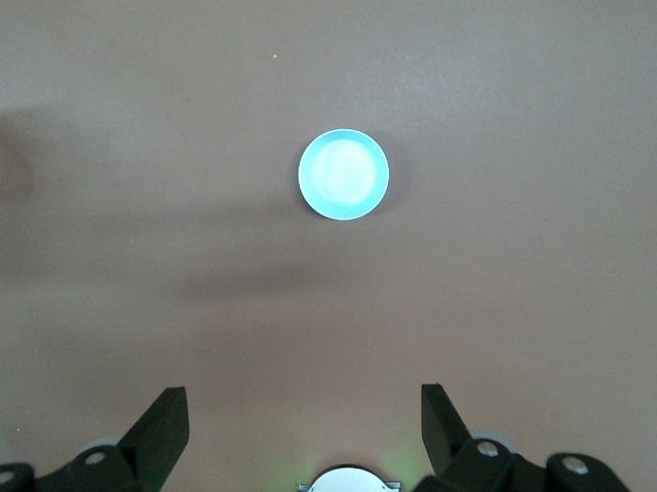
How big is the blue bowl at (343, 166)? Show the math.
Physical span ~ 12.0 cm
Opposite edges: (343, 129), (343, 219)
Apparent span = 219 - 129 = 90 px
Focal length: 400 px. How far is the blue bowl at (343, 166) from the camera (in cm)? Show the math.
Distance = focal length * physical span / apparent span = 400 * 12.0 / 90 = 53.3 cm
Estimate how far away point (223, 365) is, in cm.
65.3
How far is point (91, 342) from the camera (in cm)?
65.6
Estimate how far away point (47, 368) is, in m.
0.673
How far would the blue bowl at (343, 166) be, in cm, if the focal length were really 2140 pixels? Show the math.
Distance = focal length * physical span / apparent span = 2140 * 12.0 / 90 = 285.3 cm
